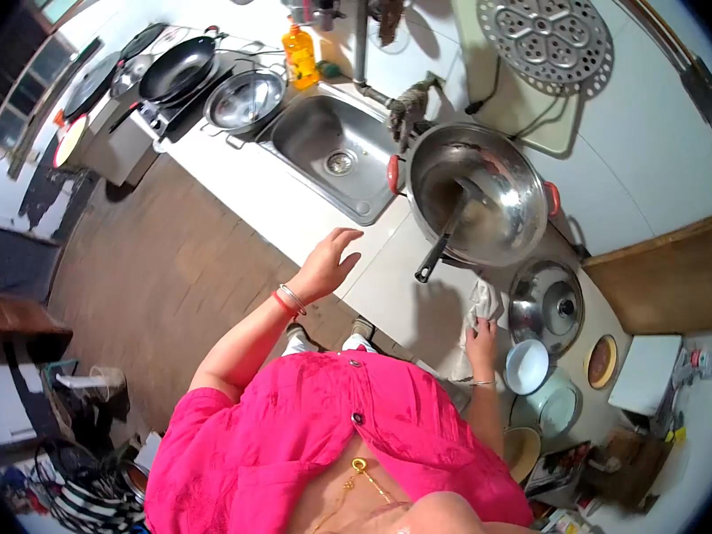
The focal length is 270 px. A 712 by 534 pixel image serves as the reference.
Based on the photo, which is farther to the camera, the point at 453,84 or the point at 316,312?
the point at 316,312

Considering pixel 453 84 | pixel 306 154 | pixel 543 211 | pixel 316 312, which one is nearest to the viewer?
pixel 543 211

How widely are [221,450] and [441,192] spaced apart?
2.088ft

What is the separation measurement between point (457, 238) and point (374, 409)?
482mm

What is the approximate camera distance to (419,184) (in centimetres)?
62.3

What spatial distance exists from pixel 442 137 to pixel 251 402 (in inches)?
27.48

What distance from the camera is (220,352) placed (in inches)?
14.03

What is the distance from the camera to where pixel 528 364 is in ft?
2.00

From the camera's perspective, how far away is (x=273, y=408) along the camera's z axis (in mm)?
240

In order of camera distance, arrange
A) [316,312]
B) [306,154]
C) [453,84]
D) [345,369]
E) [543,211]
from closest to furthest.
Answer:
[345,369], [543,211], [453,84], [306,154], [316,312]

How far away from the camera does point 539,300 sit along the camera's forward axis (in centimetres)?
66.7

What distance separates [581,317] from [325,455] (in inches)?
35.41

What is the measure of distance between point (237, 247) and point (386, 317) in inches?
41.53

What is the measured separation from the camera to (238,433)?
204mm

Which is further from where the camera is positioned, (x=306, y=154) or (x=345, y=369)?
(x=306, y=154)

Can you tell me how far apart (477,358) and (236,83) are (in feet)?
3.47

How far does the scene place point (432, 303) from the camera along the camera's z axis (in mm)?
666

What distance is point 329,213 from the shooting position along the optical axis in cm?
74.3

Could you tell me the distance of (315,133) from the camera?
0.85m

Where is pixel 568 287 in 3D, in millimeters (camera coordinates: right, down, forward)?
(630, 60, 629)

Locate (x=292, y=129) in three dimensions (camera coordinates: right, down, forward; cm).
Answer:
(-21.0, -45.8, 81.6)

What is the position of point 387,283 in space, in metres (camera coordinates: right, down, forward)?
(0.078, 0.041, 0.682)

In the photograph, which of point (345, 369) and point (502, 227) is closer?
point (345, 369)
